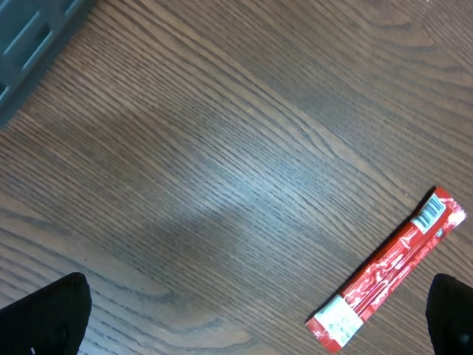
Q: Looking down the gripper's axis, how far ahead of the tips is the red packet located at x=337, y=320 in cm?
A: 9.6 cm
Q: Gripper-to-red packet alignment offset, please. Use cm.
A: Right by 6.2 cm; down by 12.8 cm
